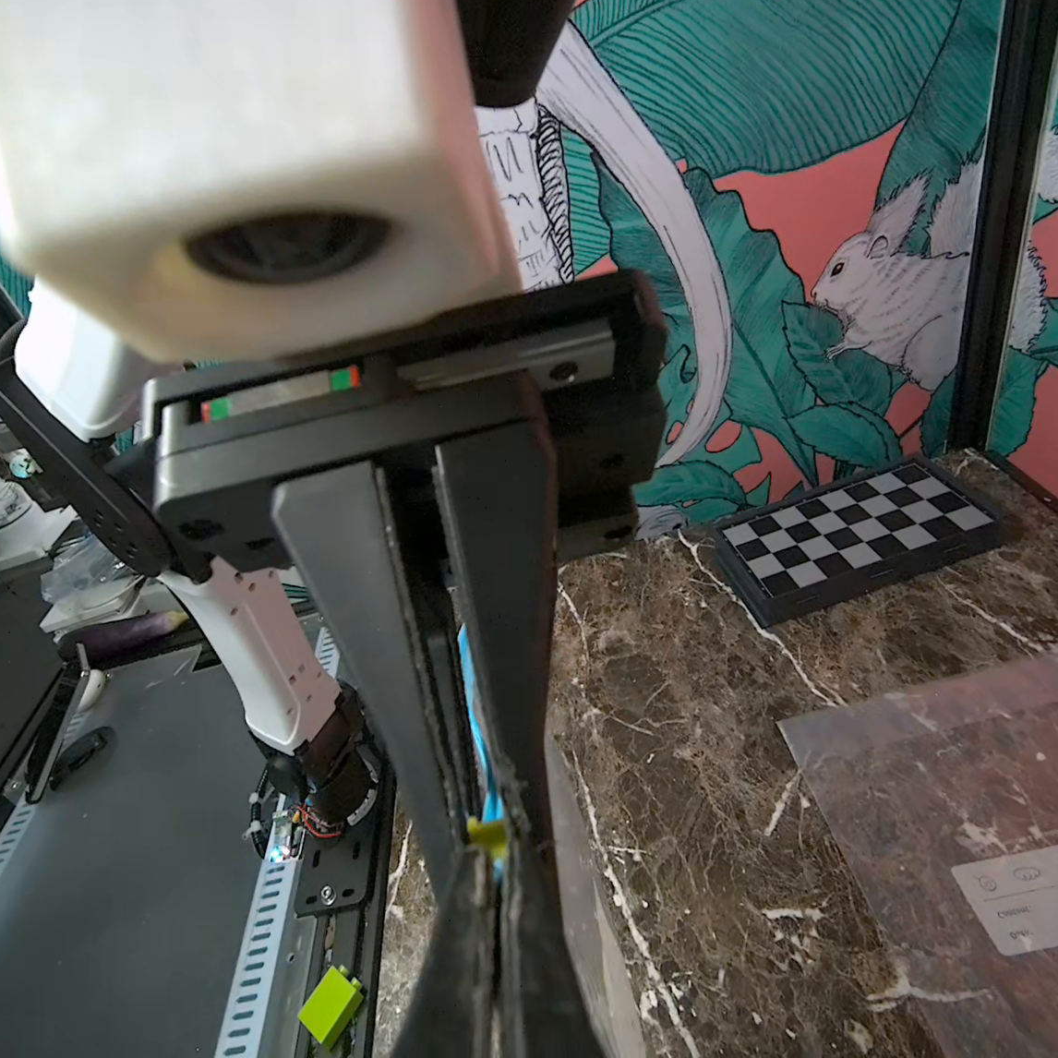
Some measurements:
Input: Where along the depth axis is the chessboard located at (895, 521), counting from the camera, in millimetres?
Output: ~635 millimetres
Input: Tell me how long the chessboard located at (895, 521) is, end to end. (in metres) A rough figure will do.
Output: ~0.25 metres
